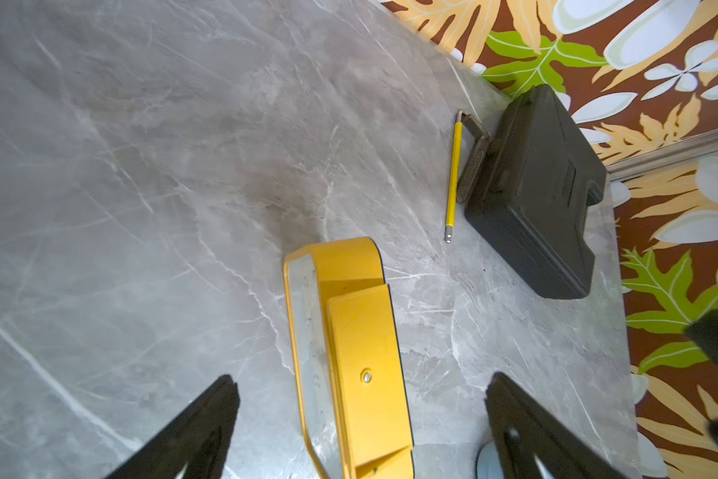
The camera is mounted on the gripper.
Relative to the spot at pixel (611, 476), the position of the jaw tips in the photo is higher.
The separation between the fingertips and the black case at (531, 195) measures 31.6 cm.
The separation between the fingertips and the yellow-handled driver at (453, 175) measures 30.6 cm.
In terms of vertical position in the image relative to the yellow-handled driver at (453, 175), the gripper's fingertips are further down.
